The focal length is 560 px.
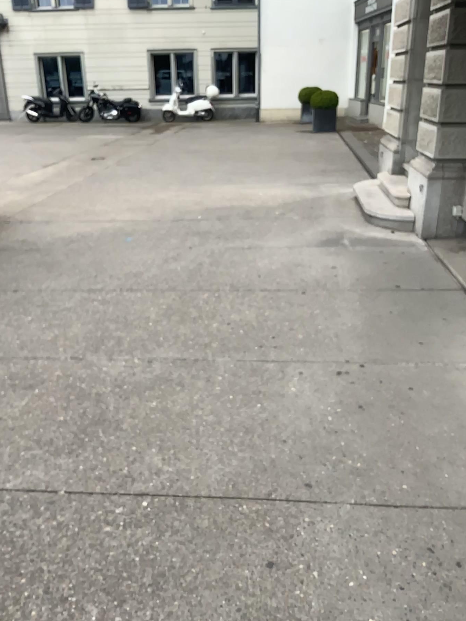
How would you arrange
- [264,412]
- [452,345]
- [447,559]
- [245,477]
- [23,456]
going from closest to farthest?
[447,559] < [245,477] < [23,456] < [264,412] < [452,345]

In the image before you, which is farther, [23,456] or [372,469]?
[23,456]

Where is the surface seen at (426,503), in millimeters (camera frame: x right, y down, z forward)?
(732, 728, 2126)

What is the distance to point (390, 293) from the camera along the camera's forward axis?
13.6 ft

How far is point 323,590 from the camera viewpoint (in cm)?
178

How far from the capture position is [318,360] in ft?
10.6

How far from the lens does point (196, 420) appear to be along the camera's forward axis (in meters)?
2.69

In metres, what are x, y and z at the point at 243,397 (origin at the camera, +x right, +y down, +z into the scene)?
(0.05, 0.45, 2.88)

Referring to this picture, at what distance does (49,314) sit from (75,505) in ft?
6.88

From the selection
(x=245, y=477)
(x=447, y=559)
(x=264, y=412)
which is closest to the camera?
(x=447, y=559)

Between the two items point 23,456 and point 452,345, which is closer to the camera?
point 23,456

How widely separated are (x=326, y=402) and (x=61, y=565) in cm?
143

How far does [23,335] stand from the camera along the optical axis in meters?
3.70

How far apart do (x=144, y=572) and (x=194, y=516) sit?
29cm

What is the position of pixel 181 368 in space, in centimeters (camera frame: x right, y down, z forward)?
(-30, 33, 318)

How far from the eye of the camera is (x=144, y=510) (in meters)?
2.14

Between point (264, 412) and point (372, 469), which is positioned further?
point (264, 412)

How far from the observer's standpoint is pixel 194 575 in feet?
6.09

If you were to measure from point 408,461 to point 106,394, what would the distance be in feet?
5.05

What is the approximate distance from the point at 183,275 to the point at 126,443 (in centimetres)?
230

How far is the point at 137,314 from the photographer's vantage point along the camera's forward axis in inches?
155

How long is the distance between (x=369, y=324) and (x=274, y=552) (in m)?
2.02

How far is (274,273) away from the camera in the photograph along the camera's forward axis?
15.2ft
